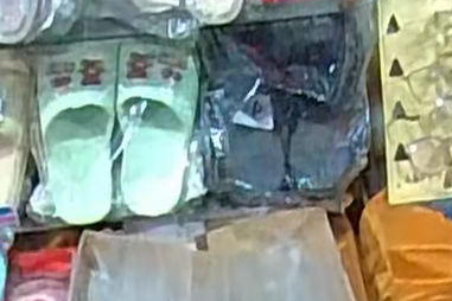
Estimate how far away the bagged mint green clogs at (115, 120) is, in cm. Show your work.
Edge pixels: (94, 40), (94, 223)
Physical span ≈ 21.6 cm
Apparent span = 223 - 40 = 183 px
Focal length ≈ 880 px
Depth = focal length · physical span / apparent span = 880 · 21.6 / 183 = 103.9 cm
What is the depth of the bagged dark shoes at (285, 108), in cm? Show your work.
Edge pixels: (285, 20), (285, 203)
Physical span ≈ 21.5 cm
Apparent span = 203 - 20 = 183 px
Depth = focal length · physical span / apparent span = 880 · 21.5 / 183 = 103.4 cm
